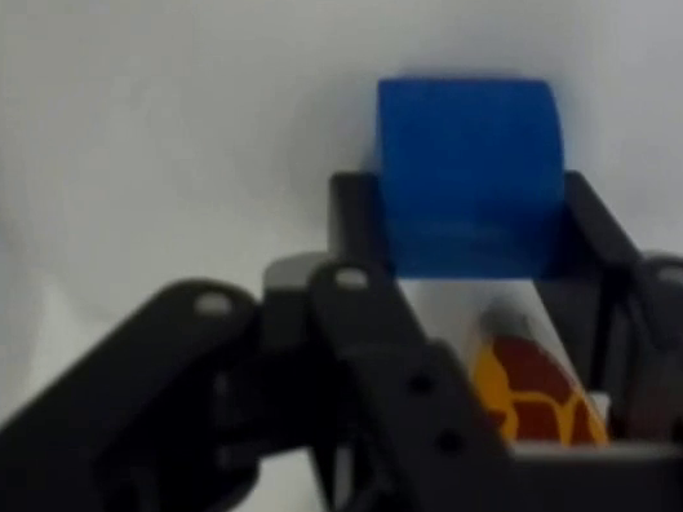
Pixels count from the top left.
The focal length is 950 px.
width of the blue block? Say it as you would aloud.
thirty millimetres
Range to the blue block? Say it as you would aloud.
one hundred fifty-eight millimetres
